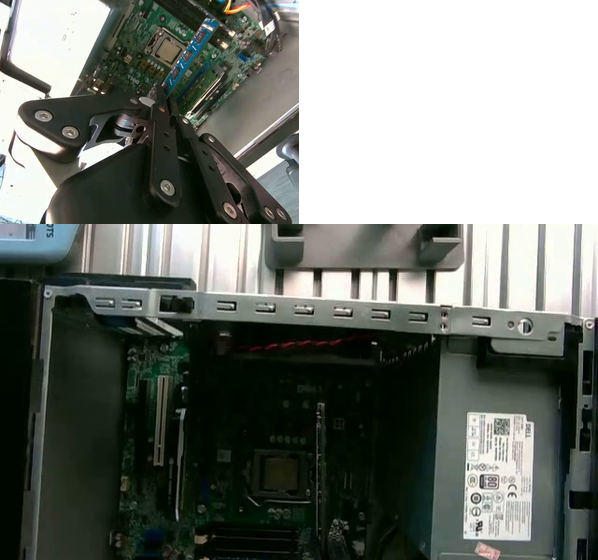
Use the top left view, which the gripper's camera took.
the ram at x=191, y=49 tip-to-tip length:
2.5 inches
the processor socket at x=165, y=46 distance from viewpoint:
12.9 inches
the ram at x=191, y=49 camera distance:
5.9 inches
